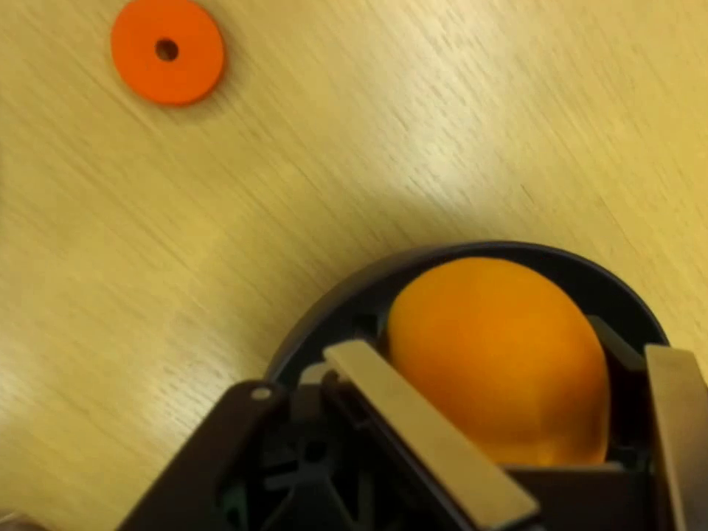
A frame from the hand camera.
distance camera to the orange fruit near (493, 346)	12.2 cm
